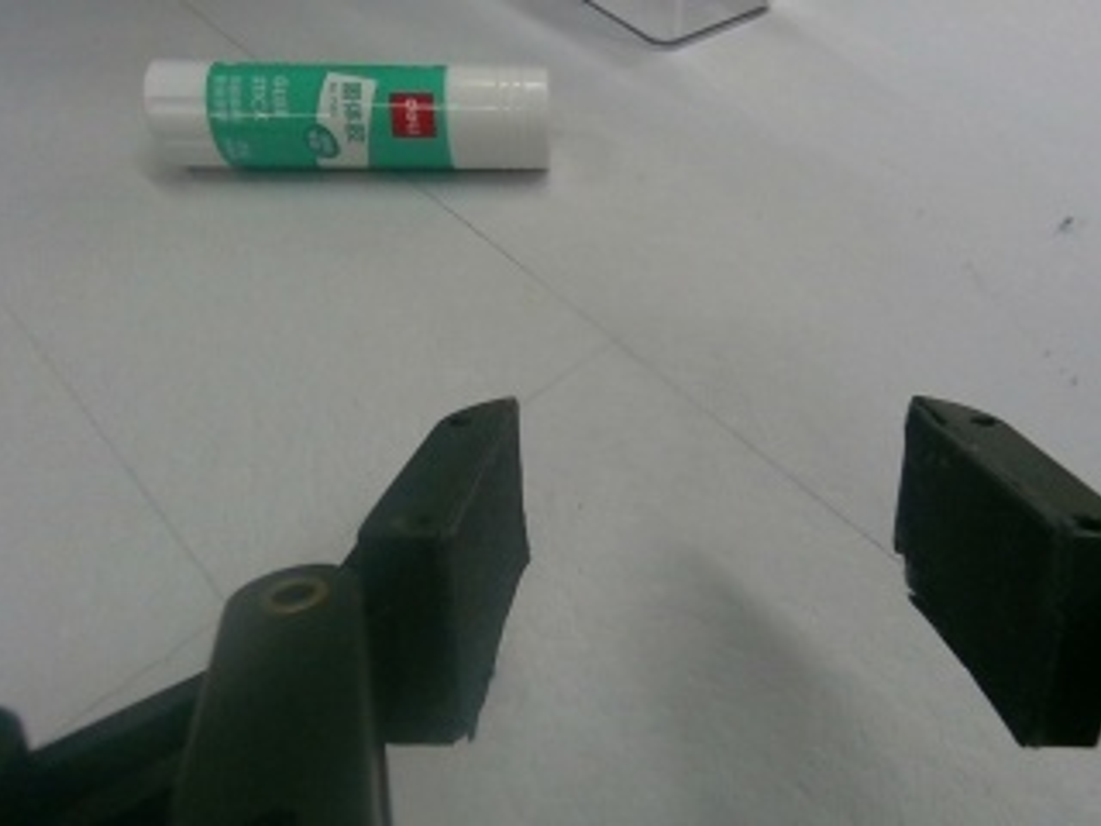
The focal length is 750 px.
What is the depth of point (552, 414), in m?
0.158
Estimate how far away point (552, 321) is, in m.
0.174
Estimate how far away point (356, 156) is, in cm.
18.9
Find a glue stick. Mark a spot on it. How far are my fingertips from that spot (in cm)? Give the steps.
Where the fingertips would meet: pixel (704, 456), depth ≈ 11.2 cm
Glue stick: pixel (252, 115), depth ≈ 18.0 cm
Ahead = object depth - fingertip depth = 18.0 - 11.2 = 6.8 cm
Right of the fingertips ≈ -10.4 cm
Down from the fingertips ≈ -7.8 cm
Total distance = √(ahead² + right² + down²) = √(6.8² + (-10.4)² + (-7.8)²) = 14.7 cm
